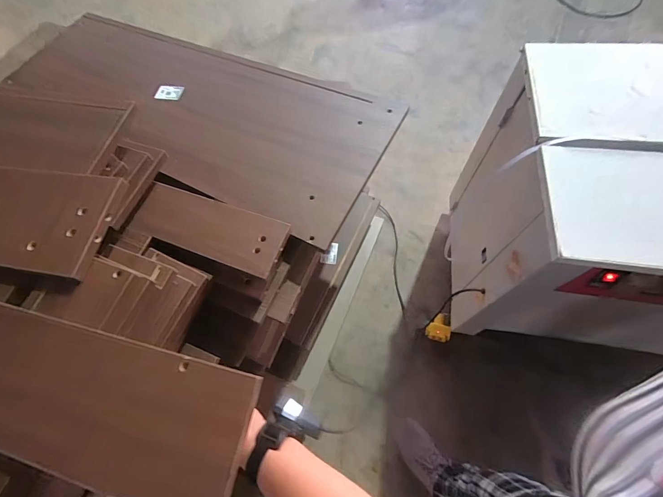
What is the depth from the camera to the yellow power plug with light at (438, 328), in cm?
121.0
